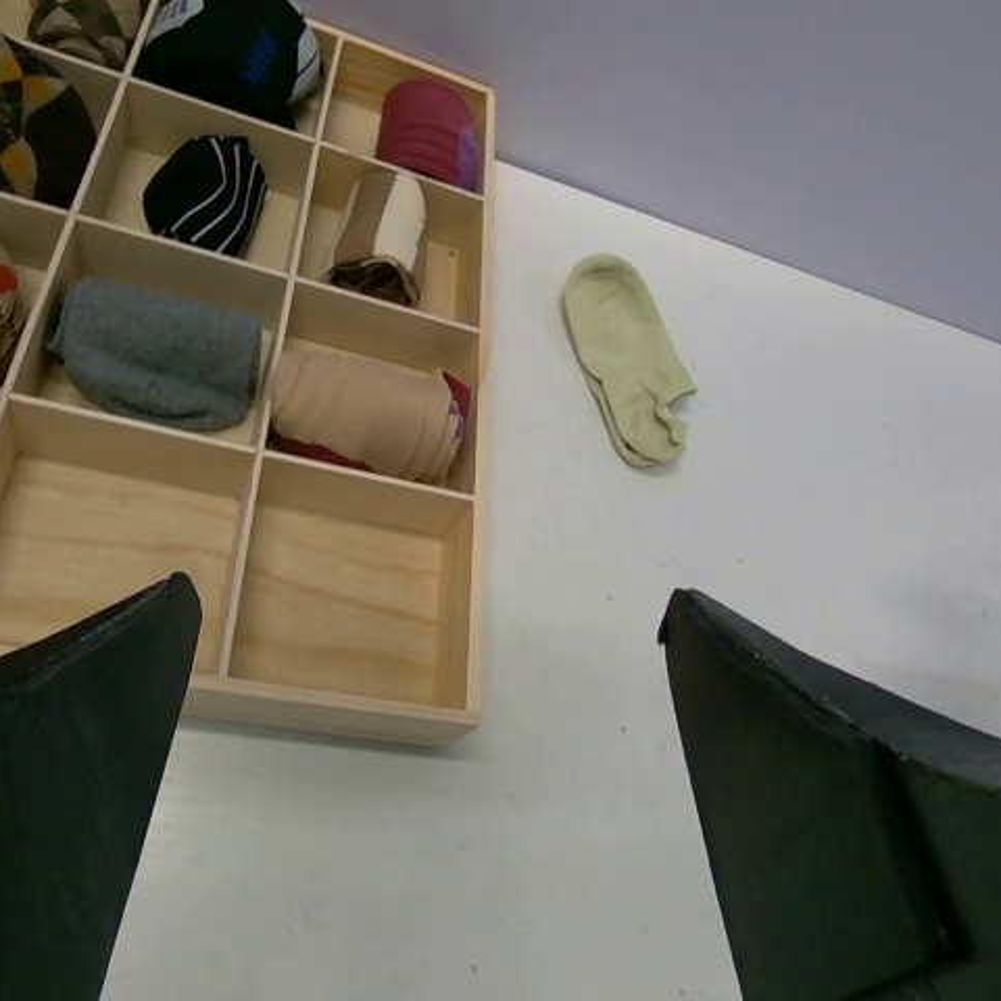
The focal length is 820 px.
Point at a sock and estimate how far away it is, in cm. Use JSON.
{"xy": [635, 370], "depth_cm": 55.0}
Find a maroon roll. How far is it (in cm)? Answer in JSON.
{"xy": [426, 136], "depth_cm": 51.3}
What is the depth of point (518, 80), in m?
0.562
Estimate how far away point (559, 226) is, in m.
0.605
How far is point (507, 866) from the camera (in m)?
0.387
